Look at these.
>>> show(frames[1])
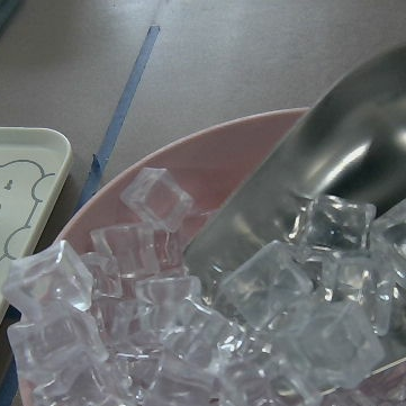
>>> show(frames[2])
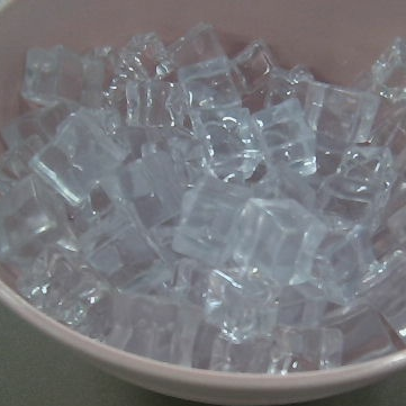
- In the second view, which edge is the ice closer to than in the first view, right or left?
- right
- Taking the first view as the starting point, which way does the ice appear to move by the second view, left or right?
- right
